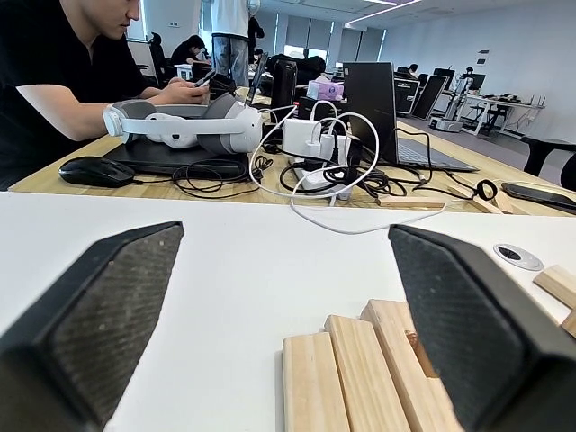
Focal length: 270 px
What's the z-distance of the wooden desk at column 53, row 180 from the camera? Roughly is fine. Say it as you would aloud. Sixteen inches.
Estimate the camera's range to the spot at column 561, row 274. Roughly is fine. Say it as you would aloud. Twelve inches.
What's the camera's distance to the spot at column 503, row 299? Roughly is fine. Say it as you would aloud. Two inches.
